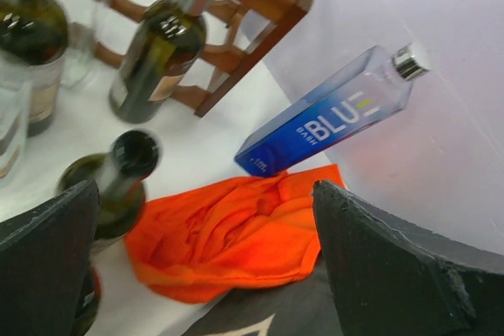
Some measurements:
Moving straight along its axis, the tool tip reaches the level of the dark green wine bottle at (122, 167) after 5 cm.
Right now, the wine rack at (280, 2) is 30 cm from the gripper tips.
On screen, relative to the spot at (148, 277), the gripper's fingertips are higher.
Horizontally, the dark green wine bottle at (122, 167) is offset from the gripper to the left.
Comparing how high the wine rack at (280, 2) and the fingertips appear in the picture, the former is higher.
